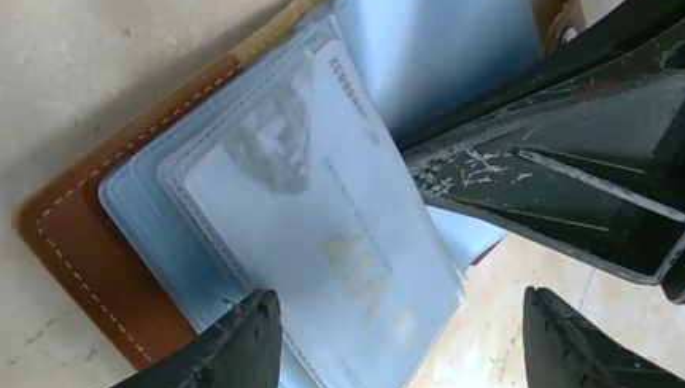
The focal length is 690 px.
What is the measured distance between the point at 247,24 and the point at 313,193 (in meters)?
0.04

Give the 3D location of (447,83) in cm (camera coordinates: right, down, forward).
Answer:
(3.0, -3.1, 19.3)

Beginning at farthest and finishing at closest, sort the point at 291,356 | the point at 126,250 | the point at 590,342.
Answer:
the point at 291,356
the point at 126,250
the point at 590,342

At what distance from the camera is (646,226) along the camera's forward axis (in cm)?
18.4

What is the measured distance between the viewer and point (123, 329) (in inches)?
6.15

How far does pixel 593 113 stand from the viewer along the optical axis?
16.8 cm

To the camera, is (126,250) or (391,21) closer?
(126,250)

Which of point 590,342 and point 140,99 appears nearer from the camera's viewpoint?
point 590,342

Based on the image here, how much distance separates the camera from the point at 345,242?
0.568ft

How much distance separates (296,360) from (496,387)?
10.8 cm

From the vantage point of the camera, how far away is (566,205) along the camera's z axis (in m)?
0.19

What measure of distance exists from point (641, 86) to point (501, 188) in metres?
0.05

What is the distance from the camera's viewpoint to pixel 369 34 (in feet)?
0.58

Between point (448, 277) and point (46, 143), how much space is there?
0.11 m

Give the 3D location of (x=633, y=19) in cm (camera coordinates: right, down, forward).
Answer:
(7.4, -4.4, 17.0)

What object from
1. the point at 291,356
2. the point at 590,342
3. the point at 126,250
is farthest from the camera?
the point at 291,356

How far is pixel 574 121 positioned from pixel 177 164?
0.10 metres

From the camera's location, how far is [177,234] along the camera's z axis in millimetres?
153

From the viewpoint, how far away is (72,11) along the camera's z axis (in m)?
0.14

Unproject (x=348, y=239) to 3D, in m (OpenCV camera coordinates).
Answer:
(0.002, 0.011, 0.173)

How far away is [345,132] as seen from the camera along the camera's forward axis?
167 millimetres

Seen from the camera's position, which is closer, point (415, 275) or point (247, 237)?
point (247, 237)

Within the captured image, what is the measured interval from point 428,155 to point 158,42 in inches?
2.81
